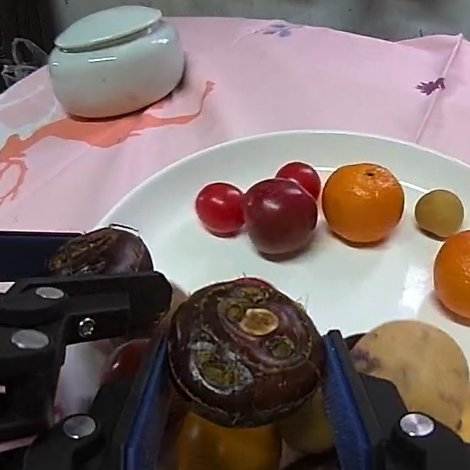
Give the depth of the white jar relative to the camera.
a: 14.0 inches
b: 9.4 inches
a
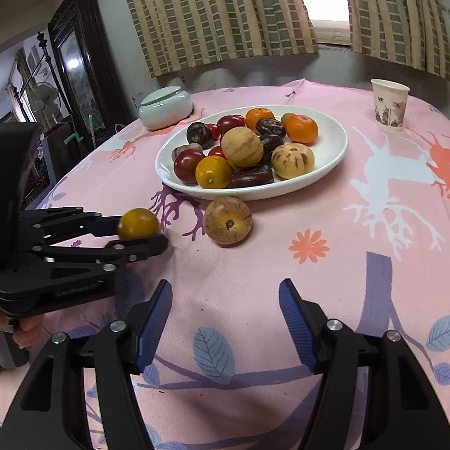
Give the depth of the paper cup relative to the camera.
a: 9.2 inches
b: 2.4 inches
c: 4.7 inches
a
